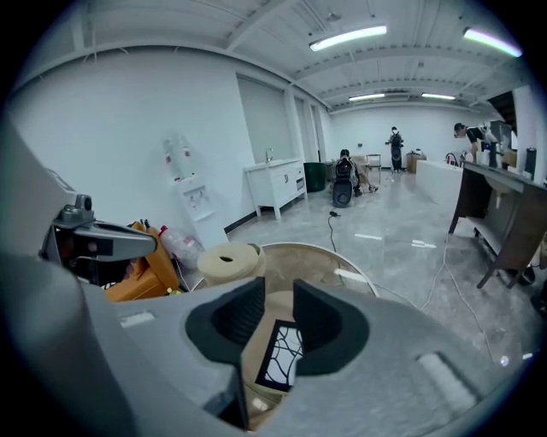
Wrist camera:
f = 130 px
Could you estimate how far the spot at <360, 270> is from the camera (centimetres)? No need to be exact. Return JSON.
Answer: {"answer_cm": 36}
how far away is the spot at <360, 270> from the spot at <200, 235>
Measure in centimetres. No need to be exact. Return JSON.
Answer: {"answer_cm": 140}
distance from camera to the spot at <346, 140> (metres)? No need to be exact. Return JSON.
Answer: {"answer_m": 4.54}
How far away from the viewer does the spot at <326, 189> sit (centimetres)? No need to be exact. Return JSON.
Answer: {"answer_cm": 290}
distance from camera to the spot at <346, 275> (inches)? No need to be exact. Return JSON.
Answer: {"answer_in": 16}
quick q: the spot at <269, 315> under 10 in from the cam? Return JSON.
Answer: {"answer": false}
